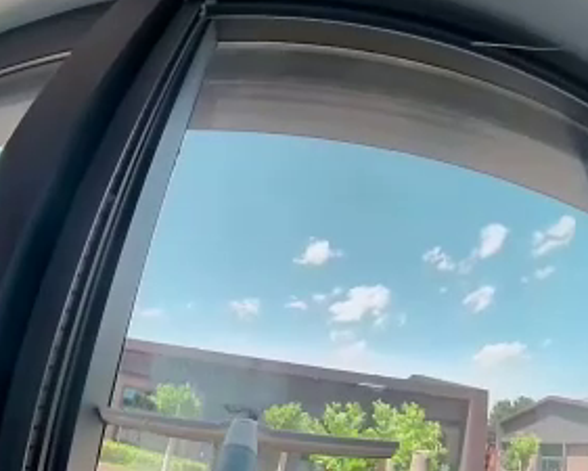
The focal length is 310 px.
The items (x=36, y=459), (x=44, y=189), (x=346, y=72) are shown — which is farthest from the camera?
(x=346, y=72)

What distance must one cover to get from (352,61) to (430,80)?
12.5cm

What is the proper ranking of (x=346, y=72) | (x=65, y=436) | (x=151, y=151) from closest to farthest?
1. (x=65, y=436)
2. (x=151, y=151)
3. (x=346, y=72)

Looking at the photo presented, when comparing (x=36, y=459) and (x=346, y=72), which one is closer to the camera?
(x=36, y=459)

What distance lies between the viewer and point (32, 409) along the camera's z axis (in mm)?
141

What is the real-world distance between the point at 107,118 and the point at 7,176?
0.11 meters

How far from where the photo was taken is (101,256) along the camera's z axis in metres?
0.23

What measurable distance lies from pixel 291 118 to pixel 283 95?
5.1 cm

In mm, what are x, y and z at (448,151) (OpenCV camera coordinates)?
(210, -119, 444)

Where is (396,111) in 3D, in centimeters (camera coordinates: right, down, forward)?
(14.6, -17.6, 46.7)

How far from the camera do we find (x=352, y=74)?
19.74 inches

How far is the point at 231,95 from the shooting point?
0.46m

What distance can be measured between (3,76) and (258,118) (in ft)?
2.15

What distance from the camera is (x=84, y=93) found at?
27.3 centimetres

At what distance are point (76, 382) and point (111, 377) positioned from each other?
0.139 feet

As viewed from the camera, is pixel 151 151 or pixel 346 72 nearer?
pixel 151 151

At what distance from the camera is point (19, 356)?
0.516ft

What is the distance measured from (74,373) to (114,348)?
47 mm

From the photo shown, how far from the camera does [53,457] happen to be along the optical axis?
5.71 inches

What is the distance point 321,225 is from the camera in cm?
38.3

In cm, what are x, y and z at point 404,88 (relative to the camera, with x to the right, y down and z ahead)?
(17.1, -22.7, 50.0)

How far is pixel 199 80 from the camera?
430 mm

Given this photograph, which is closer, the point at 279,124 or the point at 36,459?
the point at 36,459
